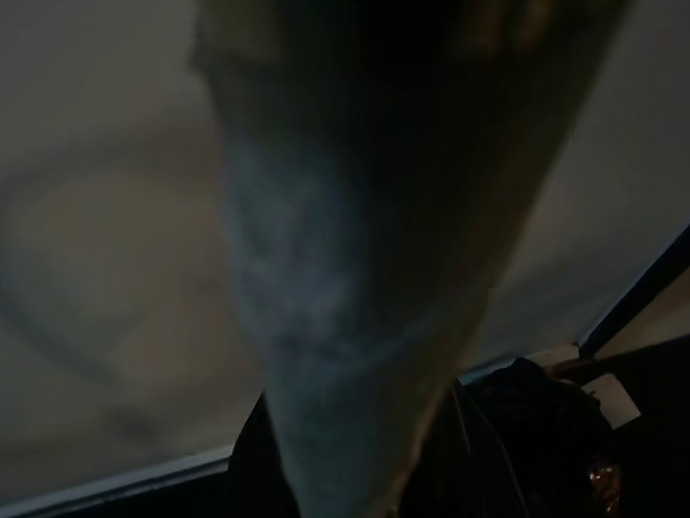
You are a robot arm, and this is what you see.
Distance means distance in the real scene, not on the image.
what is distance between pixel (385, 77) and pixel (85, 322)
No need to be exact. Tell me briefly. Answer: approx 243 millimeters
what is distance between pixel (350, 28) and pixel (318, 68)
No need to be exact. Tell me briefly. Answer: approx 11 millimeters
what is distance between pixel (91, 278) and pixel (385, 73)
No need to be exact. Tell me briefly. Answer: approx 205 millimeters
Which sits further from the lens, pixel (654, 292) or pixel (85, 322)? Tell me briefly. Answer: That's pixel (654, 292).
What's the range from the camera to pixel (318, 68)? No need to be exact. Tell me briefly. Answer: About 115 millimeters from the camera.
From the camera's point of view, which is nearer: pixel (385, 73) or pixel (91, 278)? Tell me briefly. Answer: I'd say pixel (385, 73).
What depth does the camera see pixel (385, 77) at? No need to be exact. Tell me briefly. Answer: Approximately 116 millimeters.
